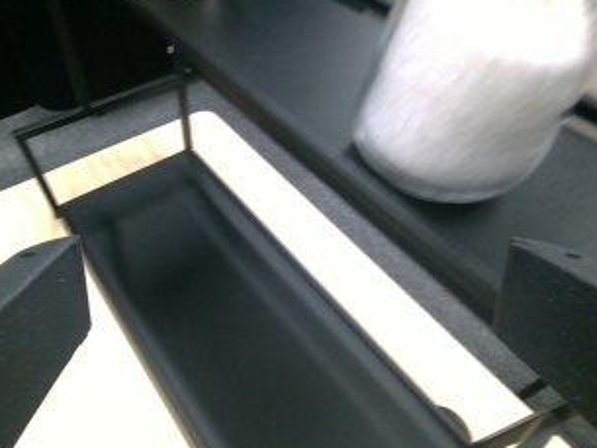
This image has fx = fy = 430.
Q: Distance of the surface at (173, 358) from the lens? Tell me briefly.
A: The camera sees the surface at (173, 358) at a depth of 41.5 centimeters.
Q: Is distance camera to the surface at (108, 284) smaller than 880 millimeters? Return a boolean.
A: true
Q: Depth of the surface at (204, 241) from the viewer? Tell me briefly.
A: The z-distance from the camera to the surface at (204, 241) is 51.1 centimeters.
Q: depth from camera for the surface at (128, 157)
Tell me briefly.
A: From the viewpoint of this photo, the surface at (128, 157) is 60.0 centimeters away.
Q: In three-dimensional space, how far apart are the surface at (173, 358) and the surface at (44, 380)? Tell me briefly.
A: The real-world distance between the surface at (173, 358) and the surface at (44, 380) is approximately 36.9 centimeters.
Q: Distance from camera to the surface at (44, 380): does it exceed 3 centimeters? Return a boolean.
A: true
